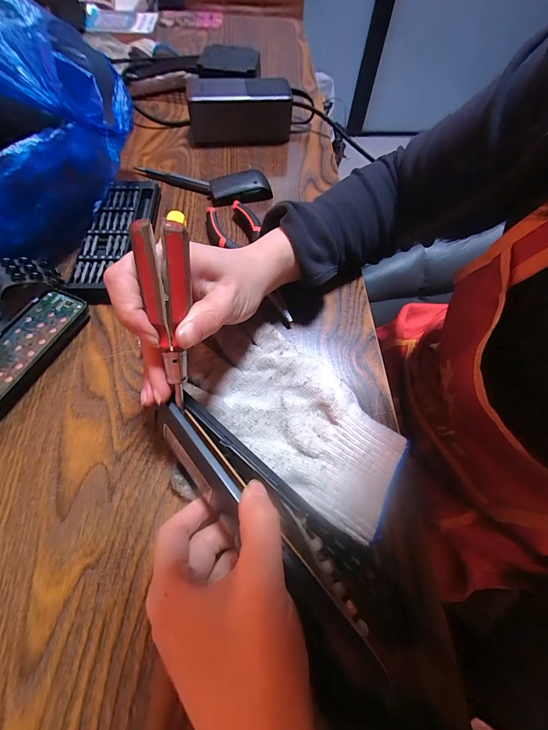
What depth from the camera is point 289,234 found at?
0.226 metres

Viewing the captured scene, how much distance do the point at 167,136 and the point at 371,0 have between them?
1295 mm

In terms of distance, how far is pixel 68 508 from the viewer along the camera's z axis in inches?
7.89

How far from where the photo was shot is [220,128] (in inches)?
14.94

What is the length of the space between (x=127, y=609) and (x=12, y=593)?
0.069 m

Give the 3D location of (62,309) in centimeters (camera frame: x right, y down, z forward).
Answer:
(-18.1, -4.7, 25.5)

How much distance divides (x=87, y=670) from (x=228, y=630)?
11.4 cm

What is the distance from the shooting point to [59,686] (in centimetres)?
16.1

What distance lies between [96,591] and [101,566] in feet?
0.043

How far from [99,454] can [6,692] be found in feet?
0.408

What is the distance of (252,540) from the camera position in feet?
0.434

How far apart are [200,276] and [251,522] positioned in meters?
0.137

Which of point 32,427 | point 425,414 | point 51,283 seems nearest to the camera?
point 32,427

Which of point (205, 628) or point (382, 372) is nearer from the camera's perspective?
point (205, 628)

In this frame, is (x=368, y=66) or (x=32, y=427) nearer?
(x=32, y=427)

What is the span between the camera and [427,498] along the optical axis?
347 mm

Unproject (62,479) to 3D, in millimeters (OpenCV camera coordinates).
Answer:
(-147, 80, 208)

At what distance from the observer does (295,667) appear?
110 mm

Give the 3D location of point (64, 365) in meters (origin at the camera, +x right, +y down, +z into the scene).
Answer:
(-0.173, 0.000, 0.246)

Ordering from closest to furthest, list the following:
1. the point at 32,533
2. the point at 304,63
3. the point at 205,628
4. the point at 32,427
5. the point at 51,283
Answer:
the point at 205,628 < the point at 32,533 < the point at 32,427 < the point at 51,283 < the point at 304,63

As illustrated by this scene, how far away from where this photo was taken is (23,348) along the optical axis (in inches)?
9.29

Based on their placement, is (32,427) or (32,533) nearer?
(32,533)

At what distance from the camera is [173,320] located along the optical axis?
0.504 ft
